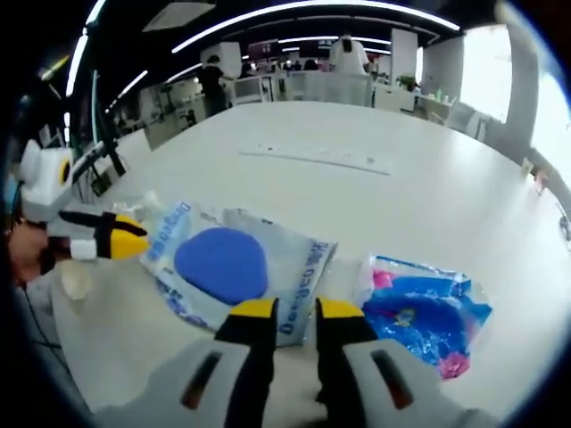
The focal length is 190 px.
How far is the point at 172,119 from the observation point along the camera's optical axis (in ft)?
12.51

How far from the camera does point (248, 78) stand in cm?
203.4

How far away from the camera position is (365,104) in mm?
930

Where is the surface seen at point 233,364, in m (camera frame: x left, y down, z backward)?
(0.023, 0.055, -0.051)

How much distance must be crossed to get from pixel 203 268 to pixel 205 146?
392 millimetres

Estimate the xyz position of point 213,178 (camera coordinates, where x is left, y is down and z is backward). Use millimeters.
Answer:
(141, -67, -304)

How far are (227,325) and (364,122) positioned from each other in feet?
1.92

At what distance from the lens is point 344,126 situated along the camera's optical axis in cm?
45.8

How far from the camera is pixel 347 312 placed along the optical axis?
0.09 meters

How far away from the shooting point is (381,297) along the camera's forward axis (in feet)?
0.36

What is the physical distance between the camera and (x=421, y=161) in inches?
12.18

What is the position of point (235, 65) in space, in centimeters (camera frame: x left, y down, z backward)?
(176.2, -462.7, -411.5)

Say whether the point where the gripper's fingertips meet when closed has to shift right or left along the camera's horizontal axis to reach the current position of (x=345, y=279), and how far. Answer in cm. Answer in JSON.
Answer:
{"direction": "right", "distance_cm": 3.6}

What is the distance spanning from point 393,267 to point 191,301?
19.4 centimetres

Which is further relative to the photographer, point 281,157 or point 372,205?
point 281,157

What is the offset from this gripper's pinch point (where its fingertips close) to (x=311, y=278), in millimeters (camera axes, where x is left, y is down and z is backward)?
(-3, -8, -12)

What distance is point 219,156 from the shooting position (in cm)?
37.1

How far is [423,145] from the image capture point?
37.2 centimetres

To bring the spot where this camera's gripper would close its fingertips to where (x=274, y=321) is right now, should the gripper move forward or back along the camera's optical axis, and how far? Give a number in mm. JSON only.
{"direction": "back", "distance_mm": 38}

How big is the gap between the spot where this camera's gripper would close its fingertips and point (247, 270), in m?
0.06

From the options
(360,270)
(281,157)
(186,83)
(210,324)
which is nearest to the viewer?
(210,324)

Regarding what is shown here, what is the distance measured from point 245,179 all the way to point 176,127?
198.68 inches

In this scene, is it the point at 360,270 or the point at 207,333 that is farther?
the point at 360,270

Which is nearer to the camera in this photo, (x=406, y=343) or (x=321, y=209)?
(x=406, y=343)

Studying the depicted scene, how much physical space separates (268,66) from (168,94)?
10.848ft

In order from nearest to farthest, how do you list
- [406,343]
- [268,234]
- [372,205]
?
[406,343] → [268,234] → [372,205]

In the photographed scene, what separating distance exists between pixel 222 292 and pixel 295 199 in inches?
5.84
